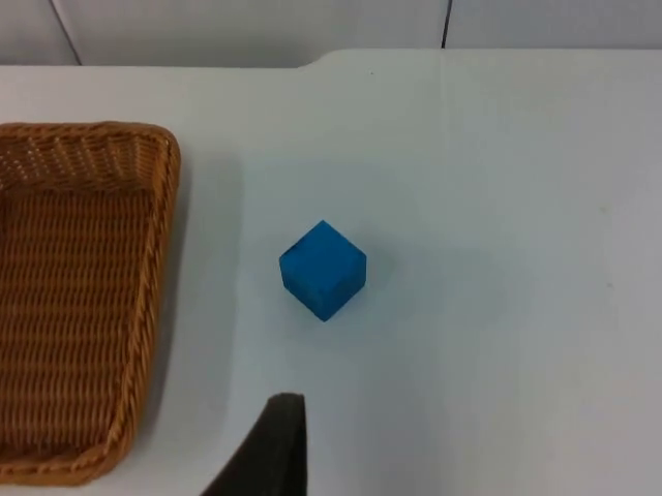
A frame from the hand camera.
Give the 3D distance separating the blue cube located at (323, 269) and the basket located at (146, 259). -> roughly 13.3 centimetres
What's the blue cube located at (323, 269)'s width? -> roughly 6.6 centimetres
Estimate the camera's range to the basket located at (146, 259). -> roughly 47.6 centimetres
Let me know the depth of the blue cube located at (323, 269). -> roughly 48.1 centimetres
